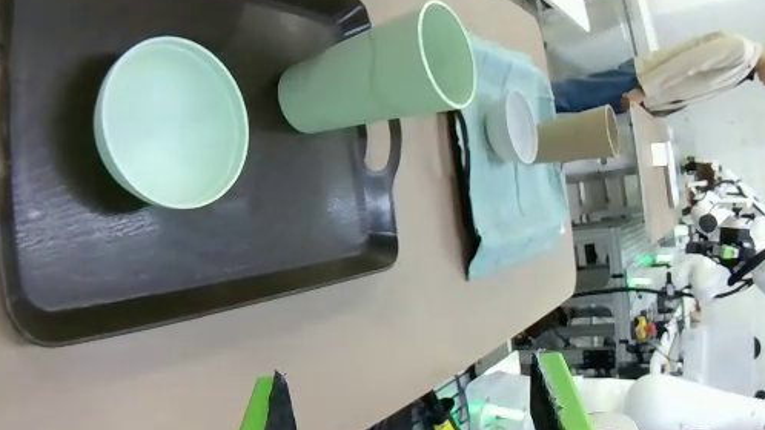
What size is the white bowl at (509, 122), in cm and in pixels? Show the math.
True size ~ 11.5 cm
Edge pixels: (511, 91), (511, 162)
Size in pixels = 162 - 91 = 71 px
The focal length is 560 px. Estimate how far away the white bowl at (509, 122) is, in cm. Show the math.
Distance from the camera = focal length * true size / size in pixels = 560 * 11.5 / 71 = 90.7 cm
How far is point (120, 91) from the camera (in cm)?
35.6
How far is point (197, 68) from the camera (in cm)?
39.7
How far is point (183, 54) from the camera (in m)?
0.386
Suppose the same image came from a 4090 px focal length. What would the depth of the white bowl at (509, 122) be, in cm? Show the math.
Distance from the camera = focal length * true size / size in pixels = 4090 * 11.5 / 71 = 662.5 cm
